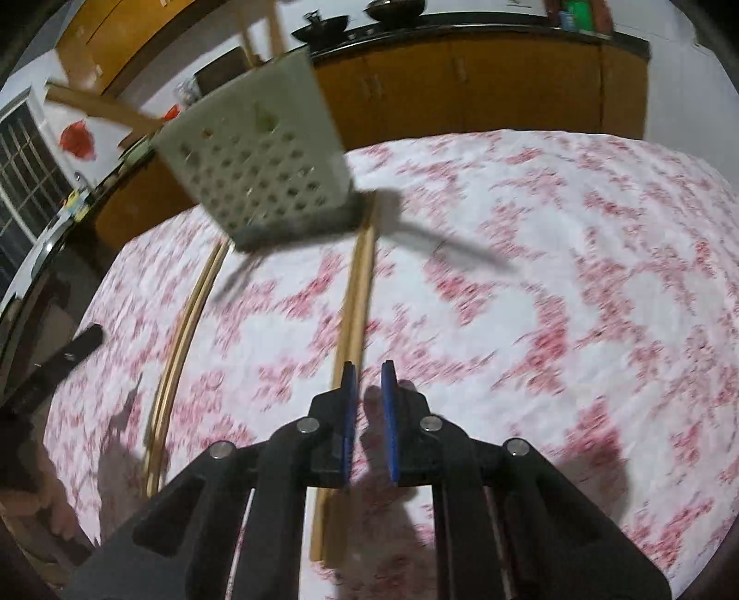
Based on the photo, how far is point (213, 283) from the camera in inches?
9.52

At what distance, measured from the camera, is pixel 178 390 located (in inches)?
6.97

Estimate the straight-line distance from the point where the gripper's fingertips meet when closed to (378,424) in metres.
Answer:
0.024

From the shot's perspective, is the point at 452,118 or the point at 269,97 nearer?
the point at 269,97

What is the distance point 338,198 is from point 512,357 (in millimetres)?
162

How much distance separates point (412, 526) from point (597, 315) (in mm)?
147

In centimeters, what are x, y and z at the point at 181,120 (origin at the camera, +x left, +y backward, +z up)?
(13.1, -13.7, 12.7)

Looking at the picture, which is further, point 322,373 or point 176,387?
point 176,387

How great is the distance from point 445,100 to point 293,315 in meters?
1.325

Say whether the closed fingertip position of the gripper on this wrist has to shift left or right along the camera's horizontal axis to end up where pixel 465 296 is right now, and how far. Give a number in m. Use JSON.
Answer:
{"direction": "right", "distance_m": 0.056}

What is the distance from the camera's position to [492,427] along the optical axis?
113 millimetres

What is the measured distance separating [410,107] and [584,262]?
128.8cm

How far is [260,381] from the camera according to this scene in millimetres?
163

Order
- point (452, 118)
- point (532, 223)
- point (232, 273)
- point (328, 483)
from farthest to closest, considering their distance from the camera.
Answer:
1. point (452, 118)
2. point (232, 273)
3. point (532, 223)
4. point (328, 483)

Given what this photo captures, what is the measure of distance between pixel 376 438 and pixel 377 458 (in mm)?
10

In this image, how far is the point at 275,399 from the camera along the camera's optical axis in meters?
0.153

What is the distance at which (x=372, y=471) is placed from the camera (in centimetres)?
11.6

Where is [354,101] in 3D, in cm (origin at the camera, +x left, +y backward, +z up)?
(6.3, -108.3, 92.7)

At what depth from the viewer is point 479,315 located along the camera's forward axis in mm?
149

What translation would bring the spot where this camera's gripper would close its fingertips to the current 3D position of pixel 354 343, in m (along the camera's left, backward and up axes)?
(0.008, -0.029, 0.013)

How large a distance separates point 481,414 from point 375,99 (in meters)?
1.367

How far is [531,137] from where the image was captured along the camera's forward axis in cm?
25.5

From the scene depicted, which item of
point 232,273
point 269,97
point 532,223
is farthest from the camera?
point 232,273

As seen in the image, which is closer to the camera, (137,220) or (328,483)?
(328,483)

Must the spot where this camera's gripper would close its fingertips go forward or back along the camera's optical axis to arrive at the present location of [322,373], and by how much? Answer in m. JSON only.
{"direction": "forward", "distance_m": 0.026}

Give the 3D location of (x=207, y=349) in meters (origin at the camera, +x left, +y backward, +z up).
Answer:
(0.124, -0.193, -0.037)

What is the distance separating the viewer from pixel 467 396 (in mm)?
125
